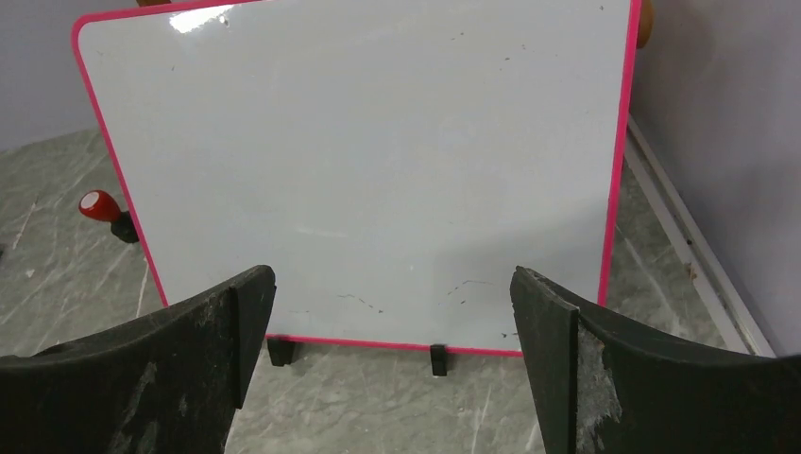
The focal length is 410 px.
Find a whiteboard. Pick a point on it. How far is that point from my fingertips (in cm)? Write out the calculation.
Where the fingertips would meet: at (392, 276), depth ≈ 14.9 cm
Whiteboard: at (359, 161), depth ≈ 31.6 cm
Ahead = object depth − fingertip depth = 31.6 − 14.9 = 16.7 cm
Right of the fingertips ≈ -3.2 cm
Down from the fingertips ≈ -6.8 cm
Straight-line distance = √(ahead² + right² + down²) = √(16.7² + (-3.2)² + (-6.8)²) = 18.3 cm
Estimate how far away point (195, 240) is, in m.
0.38
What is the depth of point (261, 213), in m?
0.35
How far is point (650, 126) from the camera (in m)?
0.50
